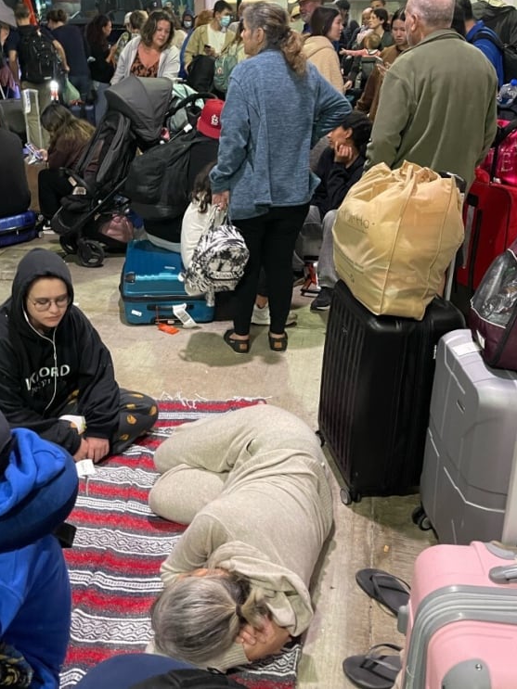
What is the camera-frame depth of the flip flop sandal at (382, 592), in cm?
224.4
